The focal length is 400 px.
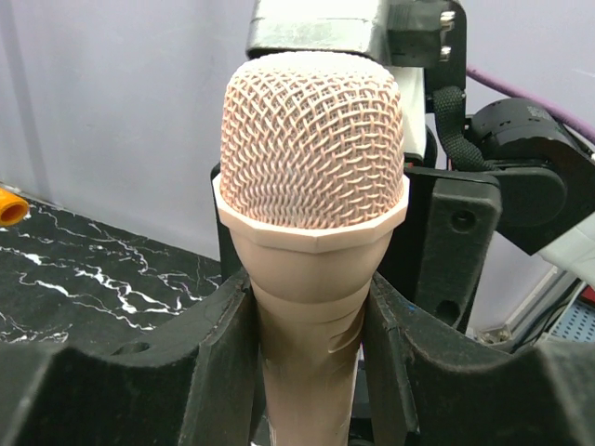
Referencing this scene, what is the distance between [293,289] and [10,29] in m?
0.657

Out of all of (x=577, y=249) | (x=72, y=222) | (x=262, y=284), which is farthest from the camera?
(x=72, y=222)

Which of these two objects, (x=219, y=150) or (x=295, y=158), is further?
(x=219, y=150)

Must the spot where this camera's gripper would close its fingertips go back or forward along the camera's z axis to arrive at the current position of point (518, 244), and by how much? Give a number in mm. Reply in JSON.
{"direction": "forward", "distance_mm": 66}

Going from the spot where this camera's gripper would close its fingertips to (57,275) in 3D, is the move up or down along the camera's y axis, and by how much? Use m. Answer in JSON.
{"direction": "down", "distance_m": 0.054}

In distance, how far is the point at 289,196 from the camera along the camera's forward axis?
84mm

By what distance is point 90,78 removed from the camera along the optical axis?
56.6 cm

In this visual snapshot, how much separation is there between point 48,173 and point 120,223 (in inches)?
5.91

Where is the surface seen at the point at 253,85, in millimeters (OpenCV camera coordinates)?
(-9, -28, 82)

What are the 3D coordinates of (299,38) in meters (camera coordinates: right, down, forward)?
(0.001, -0.048, 0.106)

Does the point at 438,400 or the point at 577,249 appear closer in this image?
the point at 438,400

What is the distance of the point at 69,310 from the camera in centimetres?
53.1

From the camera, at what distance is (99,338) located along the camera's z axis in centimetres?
51.1

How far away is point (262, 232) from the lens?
0.286 feet

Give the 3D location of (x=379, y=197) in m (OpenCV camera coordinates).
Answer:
(0.018, -0.006, 0.088)

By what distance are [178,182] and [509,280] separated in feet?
1.767

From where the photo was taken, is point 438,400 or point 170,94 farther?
point 170,94

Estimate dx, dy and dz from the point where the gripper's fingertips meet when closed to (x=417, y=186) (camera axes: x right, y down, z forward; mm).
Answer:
(38, -32, -7)

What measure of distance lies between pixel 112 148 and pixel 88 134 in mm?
39

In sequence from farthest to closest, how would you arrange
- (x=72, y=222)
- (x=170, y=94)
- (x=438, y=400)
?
(x=72, y=222)
(x=170, y=94)
(x=438, y=400)

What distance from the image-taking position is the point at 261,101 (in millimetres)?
82

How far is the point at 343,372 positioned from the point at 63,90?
24.64 inches

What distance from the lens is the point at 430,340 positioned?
79 millimetres

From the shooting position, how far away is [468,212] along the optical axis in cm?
13.0

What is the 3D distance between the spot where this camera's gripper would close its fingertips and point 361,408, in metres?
0.268

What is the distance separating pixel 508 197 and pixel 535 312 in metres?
0.517

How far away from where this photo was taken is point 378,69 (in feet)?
0.285
